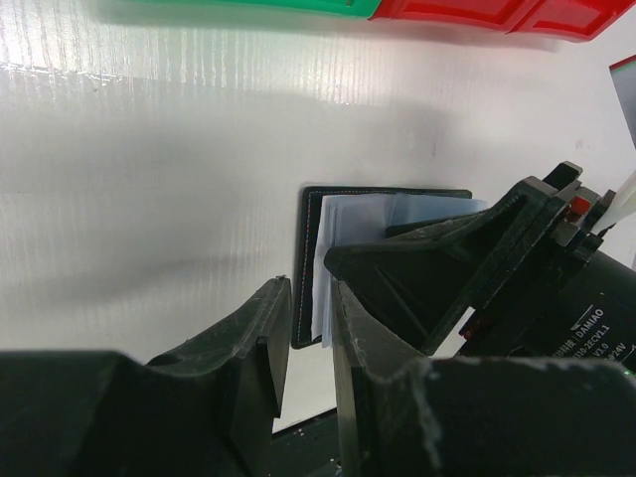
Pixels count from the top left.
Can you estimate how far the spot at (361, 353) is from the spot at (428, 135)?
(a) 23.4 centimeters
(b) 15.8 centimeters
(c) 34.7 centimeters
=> (a)
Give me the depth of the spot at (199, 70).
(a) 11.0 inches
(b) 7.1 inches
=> (b)
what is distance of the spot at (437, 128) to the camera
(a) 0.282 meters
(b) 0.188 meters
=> (a)
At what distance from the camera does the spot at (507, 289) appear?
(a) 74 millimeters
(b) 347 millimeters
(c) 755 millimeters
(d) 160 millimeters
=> (d)
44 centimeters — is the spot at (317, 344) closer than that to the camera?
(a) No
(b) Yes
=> (b)
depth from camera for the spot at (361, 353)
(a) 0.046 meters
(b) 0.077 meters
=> (b)
